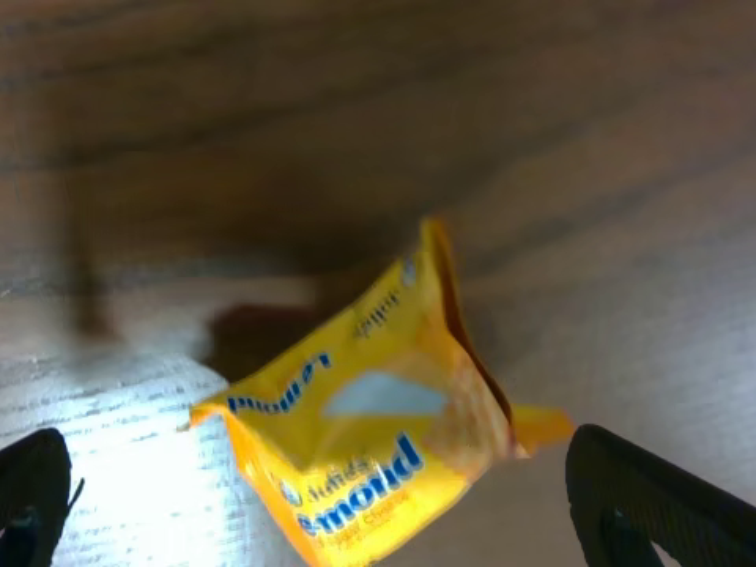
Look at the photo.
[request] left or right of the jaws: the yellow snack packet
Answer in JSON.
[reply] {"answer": "right"}
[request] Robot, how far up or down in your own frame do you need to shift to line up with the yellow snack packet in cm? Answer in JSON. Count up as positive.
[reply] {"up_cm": 0.4}
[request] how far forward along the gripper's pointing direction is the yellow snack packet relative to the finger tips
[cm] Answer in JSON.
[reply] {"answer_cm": 1.0}
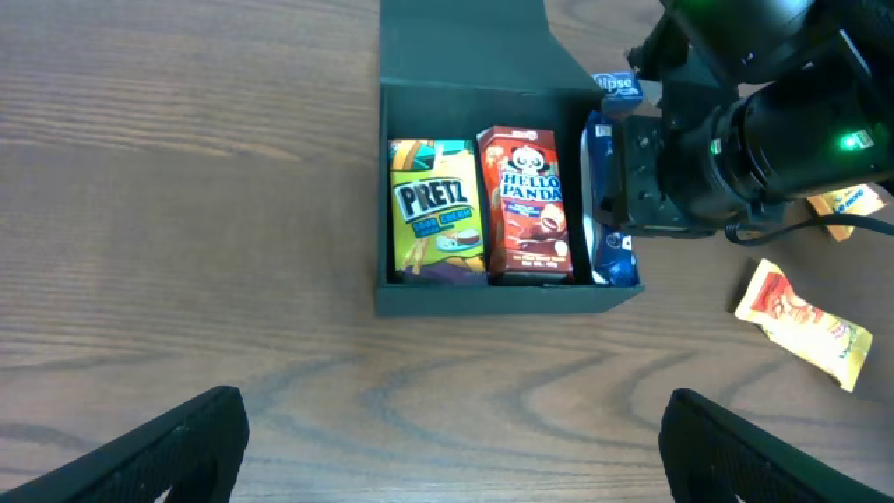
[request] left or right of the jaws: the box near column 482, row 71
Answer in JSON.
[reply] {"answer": "right"}
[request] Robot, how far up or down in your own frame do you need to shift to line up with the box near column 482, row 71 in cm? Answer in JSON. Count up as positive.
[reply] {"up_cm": 3.9}
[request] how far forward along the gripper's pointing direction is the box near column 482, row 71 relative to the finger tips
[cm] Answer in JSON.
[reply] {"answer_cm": 37.0}
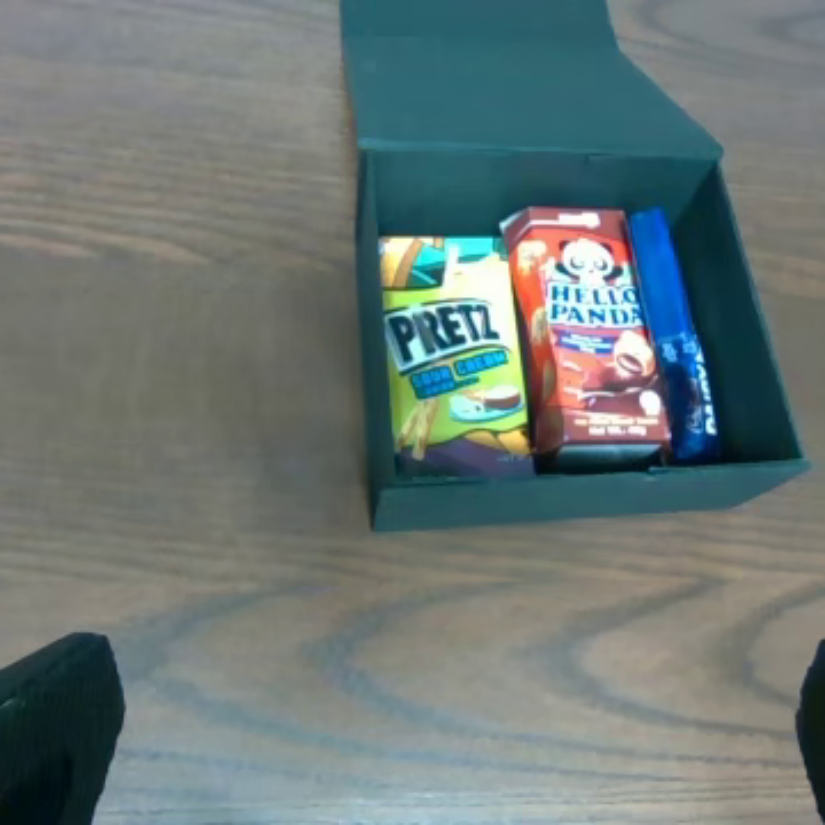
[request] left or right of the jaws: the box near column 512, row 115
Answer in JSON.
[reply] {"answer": "right"}
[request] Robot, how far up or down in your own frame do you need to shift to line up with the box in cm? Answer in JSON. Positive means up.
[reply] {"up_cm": 3.9}
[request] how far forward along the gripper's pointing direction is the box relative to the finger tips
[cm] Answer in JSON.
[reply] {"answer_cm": 38.0}
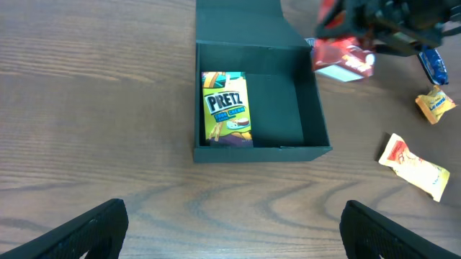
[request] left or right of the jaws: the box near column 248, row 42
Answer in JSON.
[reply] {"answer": "right"}
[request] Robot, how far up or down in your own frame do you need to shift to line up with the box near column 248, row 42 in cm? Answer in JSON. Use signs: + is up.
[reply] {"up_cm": 3.1}
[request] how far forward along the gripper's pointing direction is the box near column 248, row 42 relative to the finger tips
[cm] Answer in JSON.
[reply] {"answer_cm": 34.5}
